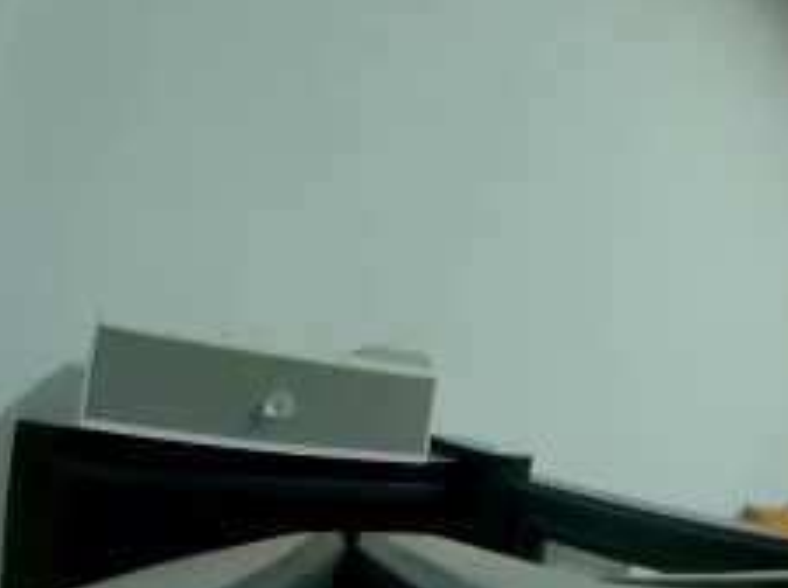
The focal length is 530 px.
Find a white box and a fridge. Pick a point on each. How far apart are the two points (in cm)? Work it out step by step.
White box: pixel (257, 393), depth ≈ 33.6 cm
Fridge: pixel (229, 505), depth ≈ 34.0 cm
Offset across the image ≈ 8.4 cm
Depth offset = 34.0 − 33.6 = 0.4 cm
Total distance = √(offset across the image² + depth offset²) = √(8.4² + 0.4²) = 8.4 cm
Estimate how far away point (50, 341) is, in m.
0.600
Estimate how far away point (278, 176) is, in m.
0.744
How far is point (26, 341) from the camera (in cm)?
58.7
